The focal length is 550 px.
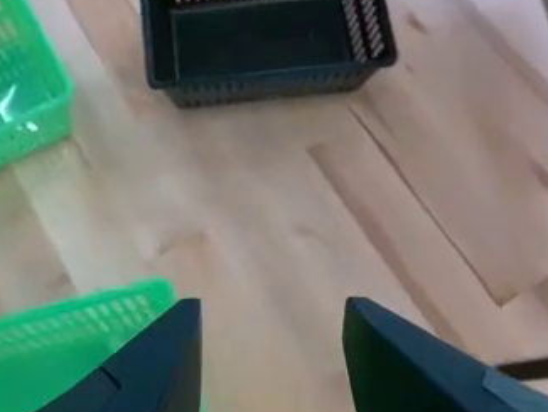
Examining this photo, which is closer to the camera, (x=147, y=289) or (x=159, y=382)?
(x=159, y=382)

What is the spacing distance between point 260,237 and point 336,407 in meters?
0.115

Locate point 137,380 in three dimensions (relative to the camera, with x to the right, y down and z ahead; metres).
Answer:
(-0.018, 0.022, 0.069)

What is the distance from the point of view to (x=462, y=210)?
0.375 m

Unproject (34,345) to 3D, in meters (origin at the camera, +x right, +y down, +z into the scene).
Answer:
(-0.141, 0.082, 0.311)

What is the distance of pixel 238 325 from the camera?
0.340 meters

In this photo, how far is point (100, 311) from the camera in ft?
0.968

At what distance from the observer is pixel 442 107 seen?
402 millimetres

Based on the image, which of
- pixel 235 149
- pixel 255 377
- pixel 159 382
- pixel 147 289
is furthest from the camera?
pixel 235 149

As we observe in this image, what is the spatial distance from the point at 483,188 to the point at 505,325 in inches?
3.60

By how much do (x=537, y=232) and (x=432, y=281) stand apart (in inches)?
3.10

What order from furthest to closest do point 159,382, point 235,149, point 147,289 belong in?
1. point 235,149
2. point 147,289
3. point 159,382

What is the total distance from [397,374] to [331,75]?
29.8 cm

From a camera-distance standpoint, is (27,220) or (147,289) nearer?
(147,289)

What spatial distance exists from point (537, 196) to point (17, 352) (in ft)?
1.136

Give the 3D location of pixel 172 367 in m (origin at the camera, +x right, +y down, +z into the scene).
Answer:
(-0.014, 0.022, 0.073)

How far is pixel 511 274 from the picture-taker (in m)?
0.362

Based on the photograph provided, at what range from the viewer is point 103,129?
381 mm

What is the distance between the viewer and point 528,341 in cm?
34.8

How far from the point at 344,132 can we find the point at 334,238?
78 mm

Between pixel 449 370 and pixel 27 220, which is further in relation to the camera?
pixel 27 220

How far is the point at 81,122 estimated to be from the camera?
0.383 metres

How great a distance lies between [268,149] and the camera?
0.383 meters
